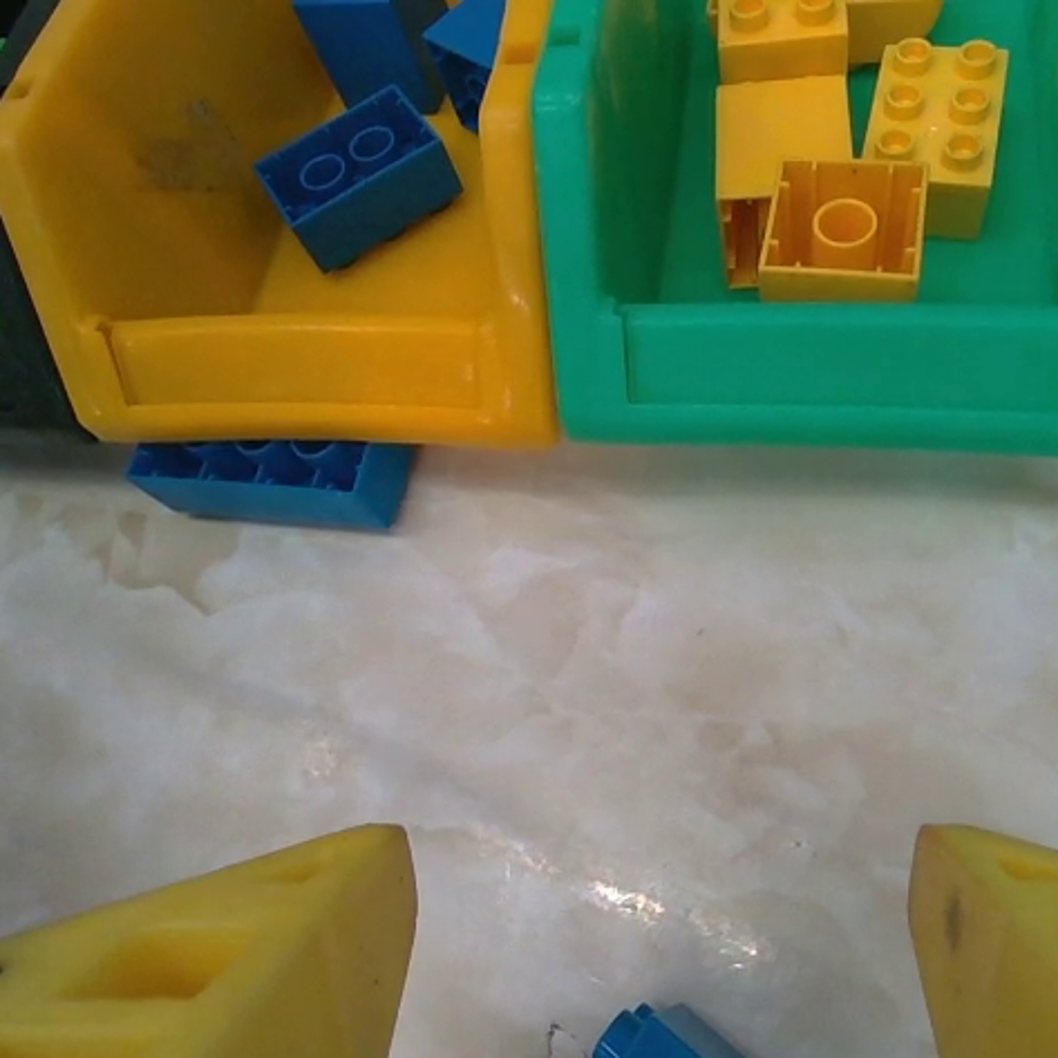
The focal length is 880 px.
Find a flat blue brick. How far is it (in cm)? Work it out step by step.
Location: (271, 479)
Edge pixels: (128, 474), (405, 489)
Span in the image = √((405 − 128)² + (489 − 474)²) = 277 px
Physical span ≈ 6.7 cm
Distance = focal length × physical span / span in the image = 880 × 6.7 / 277 = 21.3 cm
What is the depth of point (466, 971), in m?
0.18
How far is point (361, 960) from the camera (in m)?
0.08
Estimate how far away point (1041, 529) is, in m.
0.19
